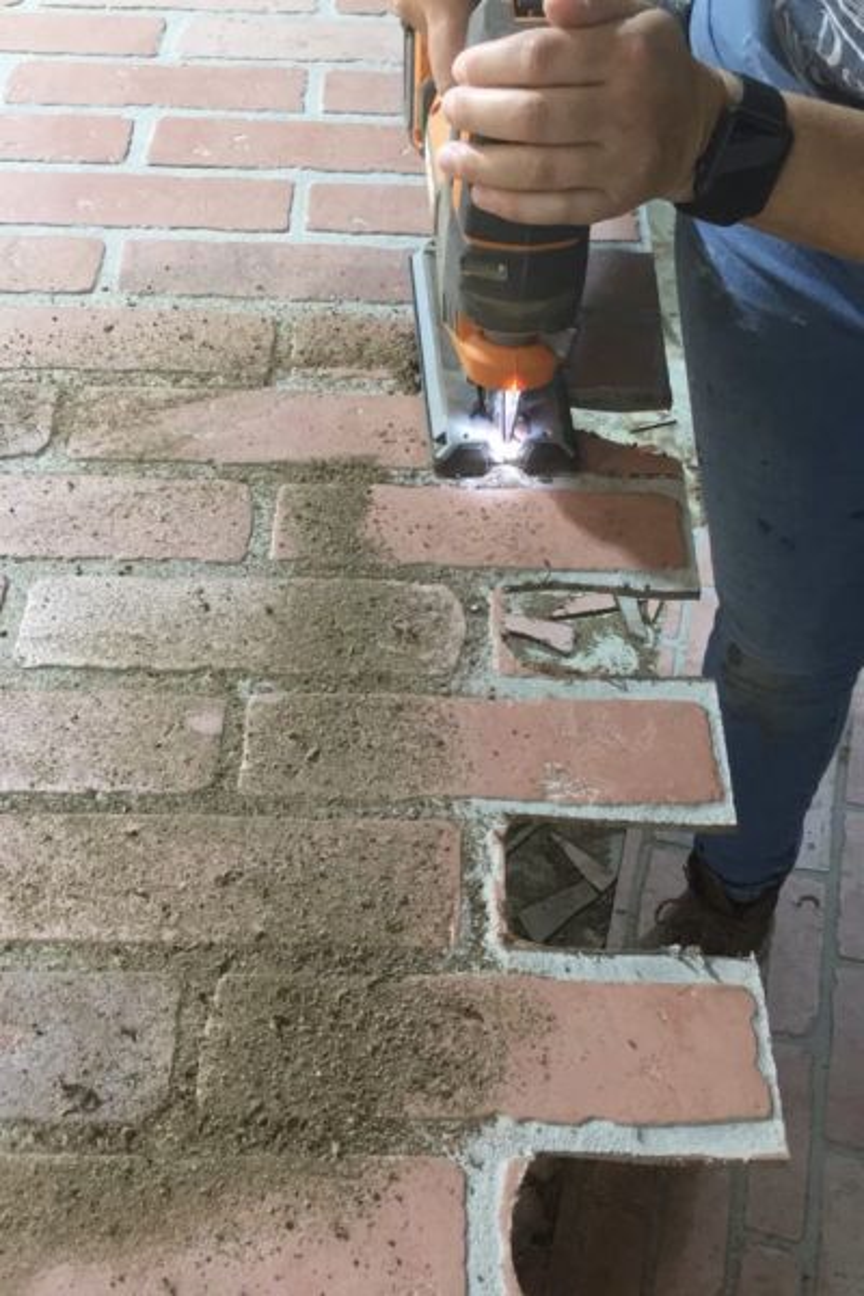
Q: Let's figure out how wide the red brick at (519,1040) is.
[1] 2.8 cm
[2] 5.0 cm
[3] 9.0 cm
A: [2] 5.0 cm
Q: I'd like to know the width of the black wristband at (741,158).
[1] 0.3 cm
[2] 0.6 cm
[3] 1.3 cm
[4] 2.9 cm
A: [4] 2.9 cm
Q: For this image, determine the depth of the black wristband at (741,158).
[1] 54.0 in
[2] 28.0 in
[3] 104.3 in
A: [2] 28.0 in
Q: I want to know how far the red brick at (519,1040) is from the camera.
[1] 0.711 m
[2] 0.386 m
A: [1] 0.711 m
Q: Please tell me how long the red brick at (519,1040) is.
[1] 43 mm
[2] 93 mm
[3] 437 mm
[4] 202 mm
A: [4] 202 mm
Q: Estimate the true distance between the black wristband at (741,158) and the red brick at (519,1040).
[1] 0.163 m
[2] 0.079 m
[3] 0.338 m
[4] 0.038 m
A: [3] 0.338 m
